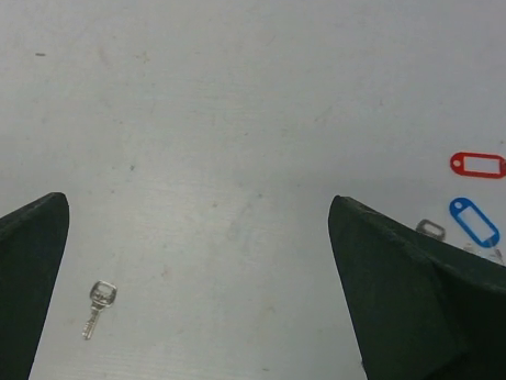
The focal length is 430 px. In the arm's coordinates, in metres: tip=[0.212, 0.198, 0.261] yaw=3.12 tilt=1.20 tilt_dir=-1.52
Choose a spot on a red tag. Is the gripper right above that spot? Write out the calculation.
Red tag: pixel (468, 164)
Spot straight below the gripper: (249, 263)
Offset right in the picture ≈ 0.207 m
Offset up in the picture ≈ 0.088 m
Picture right, in the arm's axes = (cos(yaw), sin(yaw)) = (cos(3.12), sin(3.12)) = (-1.000, 0.022)
Picture up, in the arm's axes = (-sin(yaw), cos(yaw)) = (-0.022, -1.000)
Move = offset right * picture right + offset up * picture up = 0.207 * (-1.000, 0.022) + 0.088 * (-0.022, -1.000) = (-0.209, -0.083) m
Target = tip + move = (0.212, 0.198) + (-0.209, -0.083) = (0.003, 0.115) m
Length of the move = sqrt((-0.209)^2 + (-0.083)^2) = 0.225 m
Lined up (within 0.02 m)? 0.225 >= 0.02, so no
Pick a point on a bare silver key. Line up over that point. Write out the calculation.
Bare silver key: pixel (102, 294)
Spot straight below the gripper: (249, 263)
Offset right in the picture ≈ -0.139 m
Offset up in the picture ≈ -0.028 m
Picture right, in the arm's axes = (cos(yaw), sin(yaw)) = (cos(3.12), sin(3.12)) = (-1.000, 0.022)
Picture up, in the arm's axes = (-sin(yaw), cos(yaw)) = (-0.022, -1.000)
Move = offset right * picture right + offset up * picture up = -0.139 * (-1.000, 0.022) + (-0.028) * (-0.022, -1.000) = (0.140, 0.025) m
Target = tip + move = (0.212, 0.198) + (0.140, 0.025) = (0.352, 0.223) m
Length of the move = sqrt(0.140^2 + 0.025^2) = 0.142 m
Lined up before the move (within 0.02 m)? 0.142 >= 0.02, so no
